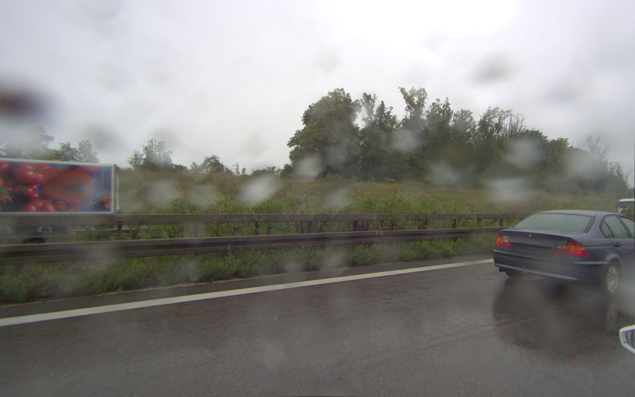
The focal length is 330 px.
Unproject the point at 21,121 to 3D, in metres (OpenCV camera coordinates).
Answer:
(-37.30, -9.56, 40.63)

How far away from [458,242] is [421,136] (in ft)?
223

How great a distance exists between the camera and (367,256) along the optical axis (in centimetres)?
800

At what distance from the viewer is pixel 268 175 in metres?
41.3

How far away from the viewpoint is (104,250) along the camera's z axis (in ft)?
18.3

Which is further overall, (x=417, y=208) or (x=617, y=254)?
(x=417, y=208)

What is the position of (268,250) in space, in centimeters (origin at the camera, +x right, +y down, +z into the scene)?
(-112, 103, 705)

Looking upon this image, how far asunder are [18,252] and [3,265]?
114 centimetres

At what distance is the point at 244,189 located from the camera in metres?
35.4

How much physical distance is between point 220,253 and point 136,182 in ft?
42.4

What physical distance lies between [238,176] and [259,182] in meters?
2.61

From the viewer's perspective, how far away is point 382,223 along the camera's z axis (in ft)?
28.7

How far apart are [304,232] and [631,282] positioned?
655cm

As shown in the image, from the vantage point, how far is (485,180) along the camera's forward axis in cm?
7777

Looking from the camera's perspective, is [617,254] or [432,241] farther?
[432,241]

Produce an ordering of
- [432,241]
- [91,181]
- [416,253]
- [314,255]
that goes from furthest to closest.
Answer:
[91,181]
[432,241]
[416,253]
[314,255]

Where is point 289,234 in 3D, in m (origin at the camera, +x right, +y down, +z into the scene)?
(-0.67, 0.71, 7.25)

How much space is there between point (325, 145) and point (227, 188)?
3048 centimetres

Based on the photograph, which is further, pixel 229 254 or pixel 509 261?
pixel 229 254

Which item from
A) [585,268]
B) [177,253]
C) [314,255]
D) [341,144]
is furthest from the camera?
[341,144]

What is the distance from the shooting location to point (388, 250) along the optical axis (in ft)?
27.8

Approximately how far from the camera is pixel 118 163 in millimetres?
16700

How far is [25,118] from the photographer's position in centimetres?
4121
